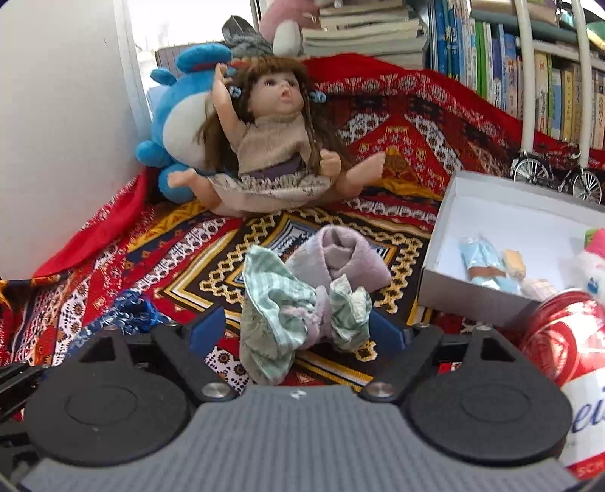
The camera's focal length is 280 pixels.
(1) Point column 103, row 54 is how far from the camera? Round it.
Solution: Around 28 centimeters.
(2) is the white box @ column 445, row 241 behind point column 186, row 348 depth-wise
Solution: yes
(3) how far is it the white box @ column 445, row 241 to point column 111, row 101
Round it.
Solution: Close to 49 centimeters.
